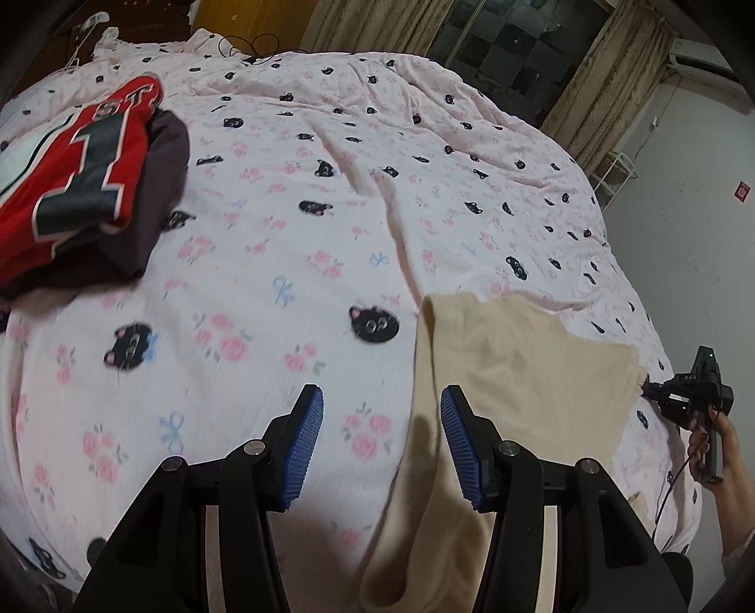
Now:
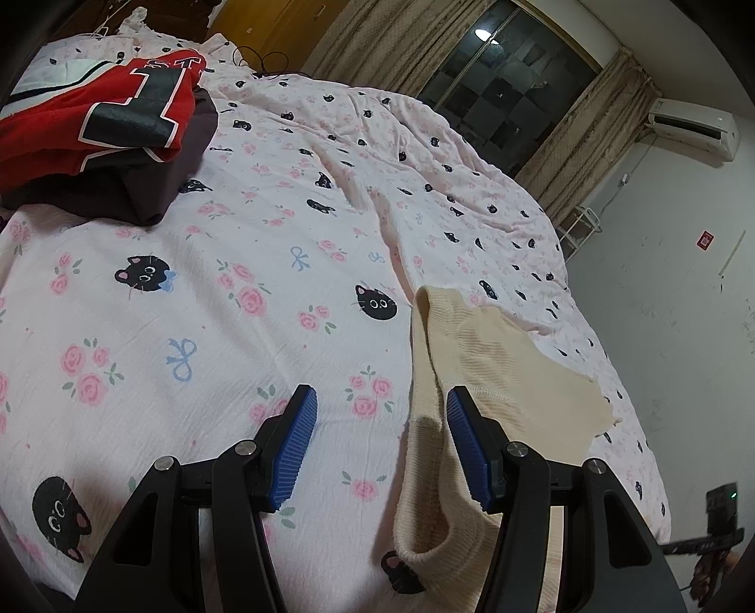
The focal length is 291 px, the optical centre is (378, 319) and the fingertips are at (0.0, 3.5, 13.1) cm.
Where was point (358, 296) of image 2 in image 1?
[353, 320]
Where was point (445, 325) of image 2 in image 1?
[453, 339]
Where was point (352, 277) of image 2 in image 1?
[345, 298]
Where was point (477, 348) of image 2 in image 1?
[491, 360]
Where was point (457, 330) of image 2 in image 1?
[468, 342]
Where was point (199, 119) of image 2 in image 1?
[163, 152]
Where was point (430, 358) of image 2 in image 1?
[434, 384]
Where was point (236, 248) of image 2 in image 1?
[215, 296]
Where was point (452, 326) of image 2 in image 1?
[461, 338]
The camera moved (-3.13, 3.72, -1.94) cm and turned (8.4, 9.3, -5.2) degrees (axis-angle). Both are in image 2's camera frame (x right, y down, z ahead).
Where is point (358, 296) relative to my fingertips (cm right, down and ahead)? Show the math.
Same point in image 1: (353, 320)
Lens distortion: small
Corrected for the turn = (353, 320) rotated by (-8.4, -9.3, 5.2) degrees = (302, 359)
Parallax in y = 359 − 296 = 63 px
Pixels from centre = 359 − 319 = 40 px
Depth = (focal length × move down − pixels from centre × move ahead) ÷ parallax = (291 × 3.72 − 40 × (-1.94)) ÷ 63 = (1082.52 − (-77.6)) ÷ 63 = 1160.12 ÷ 63 = 18.4 cm
Right of the camera = (x − centre x) × depth ÷ focal length = (358 − 378) × 18.4 ÷ 291 = -1.3 cm
Down from the camera = (y − centre y) × depth ÷ focal length = (296 − 319) × 18.4 ÷ 291 = -1.5 cm
Offset = (right, down, depth) − fingertips = (-1.3, -1.5, 18.4) − (0.0, 3.5, 13.1) = (-1.3, -5.0, 5.3) cm
If I closed now, would that point be between the fingertips? no
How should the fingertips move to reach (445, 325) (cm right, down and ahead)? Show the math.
Same point in image 1: (453, 339)
Lens distortion: small
Corrected for the turn = (453, 339) rotated by (-8.4, -9.3, 5.2) degrees = (401, 386)
Parallax in y = 386 − 325 = 61 px
Pixels from centre = 386 − 319 = 67 px
Depth = (focal length × move down − pixels from centre × move ahead) ÷ parallax = (291 × 3.72 − 67 × (-1.94)) ÷ 61 = (1082.52 − (-129.98)) ÷ 61 = 1212.5 ÷ 61 = 19.9 cm
Right of the camera = (x − centre x) × depth ÷ focal length = (445 − 378) × 19.9 ÷ 291 = 4.6 cm
Down from the camera = (y − centre y) × depth ÷ focal length = (325 − 319) × 19.9 ÷ 291 = 0.4 cm
Offset = (right, down, depth) − fingertips = (4.6, 0.4, 19.9) − (0.0, 3.5, 13.1) = (4.6, -3.1, 6.8) cm
If I closed now, would that point be between the fingertips? no
